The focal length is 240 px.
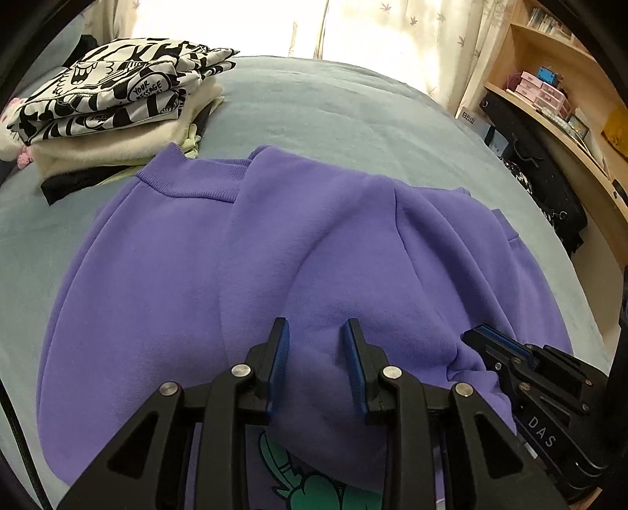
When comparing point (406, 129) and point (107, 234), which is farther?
point (406, 129)

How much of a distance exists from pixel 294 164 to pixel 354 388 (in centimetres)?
15.7

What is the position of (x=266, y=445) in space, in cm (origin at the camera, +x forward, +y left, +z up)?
(9.0, 2.2, -8.5)

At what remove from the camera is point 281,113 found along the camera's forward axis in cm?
30.6

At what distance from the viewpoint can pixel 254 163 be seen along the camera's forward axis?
0.171m

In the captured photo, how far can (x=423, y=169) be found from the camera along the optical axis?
0.945 feet

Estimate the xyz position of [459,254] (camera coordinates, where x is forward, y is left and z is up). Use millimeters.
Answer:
(151, -105, 9)

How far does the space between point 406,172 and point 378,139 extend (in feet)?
0.291

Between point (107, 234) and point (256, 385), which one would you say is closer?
point (256, 385)

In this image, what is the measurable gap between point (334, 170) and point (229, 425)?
0.572ft

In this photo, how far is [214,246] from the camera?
0.142m

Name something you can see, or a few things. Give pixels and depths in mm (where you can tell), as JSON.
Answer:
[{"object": "black bag", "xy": [542, 177]}, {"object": "bed", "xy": [334, 105], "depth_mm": 375}, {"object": "purple sweatshirt", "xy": [188, 254], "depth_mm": 137}]

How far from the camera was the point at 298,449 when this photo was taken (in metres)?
0.083

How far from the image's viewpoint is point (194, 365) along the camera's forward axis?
0.332ft

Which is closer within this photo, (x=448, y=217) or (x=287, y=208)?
(x=287, y=208)

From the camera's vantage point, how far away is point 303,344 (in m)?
0.105

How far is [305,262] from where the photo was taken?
13.1 centimetres

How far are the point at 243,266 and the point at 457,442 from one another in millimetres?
123
